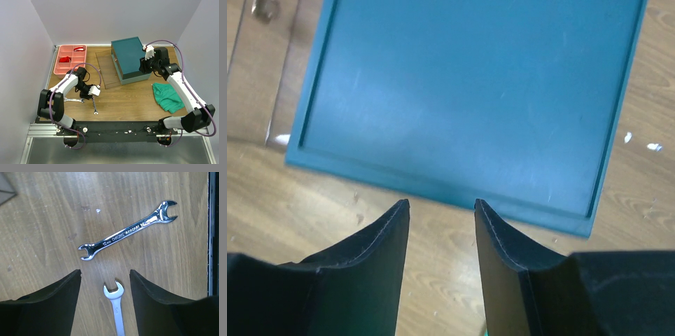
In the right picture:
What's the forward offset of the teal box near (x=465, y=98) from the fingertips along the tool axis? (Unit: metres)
0.089 metres.
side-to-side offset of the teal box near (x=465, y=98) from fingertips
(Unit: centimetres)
Right: 1.6 centimetres.
